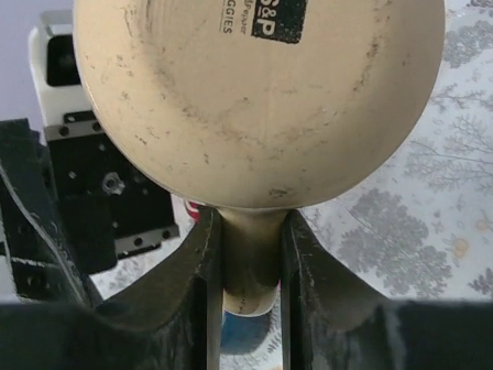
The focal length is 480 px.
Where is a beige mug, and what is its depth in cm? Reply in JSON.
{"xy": [259, 8], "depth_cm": 9.9}
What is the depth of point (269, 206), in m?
0.11
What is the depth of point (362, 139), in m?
0.11
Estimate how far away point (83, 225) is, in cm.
28.7
